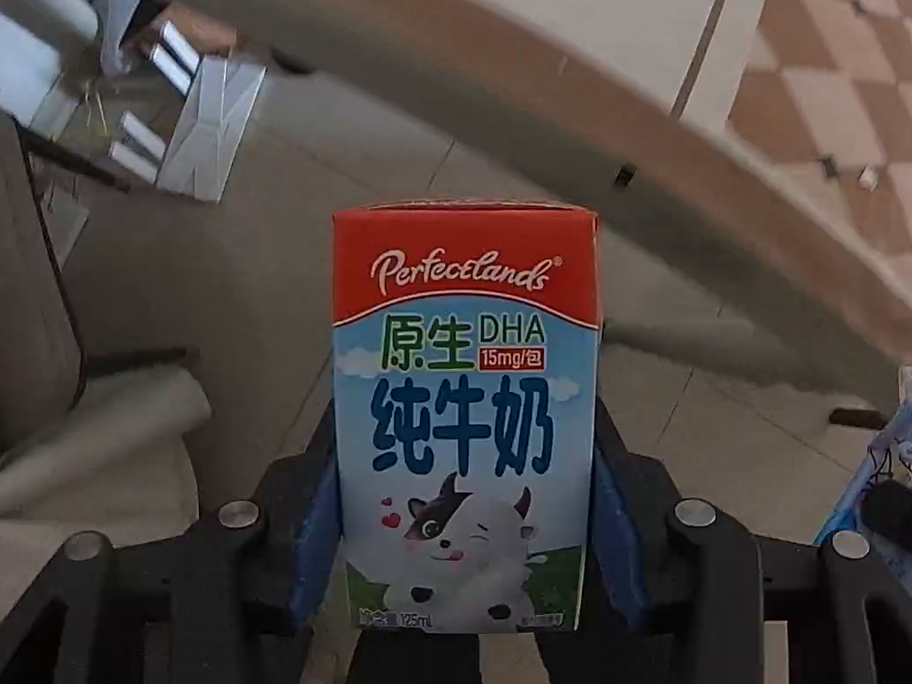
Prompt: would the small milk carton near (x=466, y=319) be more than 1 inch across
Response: yes

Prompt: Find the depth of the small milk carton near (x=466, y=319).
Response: Approximately 3.7 inches.

